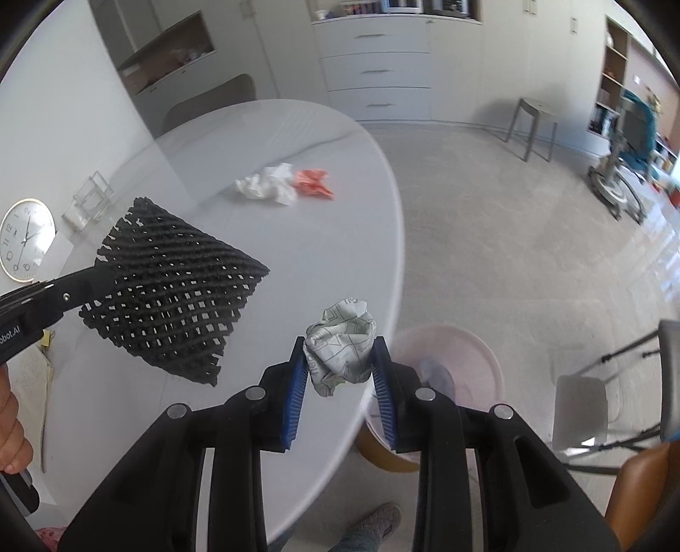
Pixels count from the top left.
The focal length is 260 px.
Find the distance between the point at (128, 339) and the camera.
4.7 inches.
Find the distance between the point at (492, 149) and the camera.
60.1 inches.
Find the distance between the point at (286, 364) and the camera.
3.8 inches.
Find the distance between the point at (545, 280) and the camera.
38.5 inches.
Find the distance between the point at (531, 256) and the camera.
41.5 inches.
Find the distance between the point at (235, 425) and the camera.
2.4 inches.
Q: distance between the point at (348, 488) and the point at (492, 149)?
86.2 inches.
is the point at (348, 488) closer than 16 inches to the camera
No.
